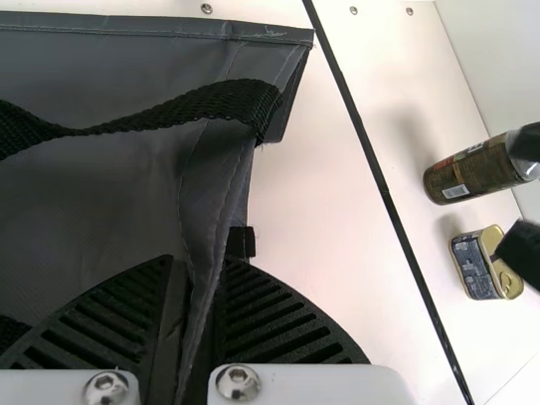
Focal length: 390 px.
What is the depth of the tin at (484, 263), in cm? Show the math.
Actual size ≈ 9.5 cm
Edge pixels: (472, 232), (498, 297)
Size in the image = sqrt((498 - 472)^2 + (297 - 232)^2) = 70 px
Depth = focal length * actual size / size in the image = 390 * 9.5 / 70 = 52.9 cm
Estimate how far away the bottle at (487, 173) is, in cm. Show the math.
Actual size ≈ 6.4 cm
Edge pixels: (478, 144), (493, 191)
Size in the image = sqrt((493 - 478)^2 + (191 - 144)^2) = 49 px
Depth = focal length * actual size / size in the image = 390 * 6.4 / 49 = 50.9 cm
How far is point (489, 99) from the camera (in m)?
0.670
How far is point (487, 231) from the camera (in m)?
0.535
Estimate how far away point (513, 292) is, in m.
0.529
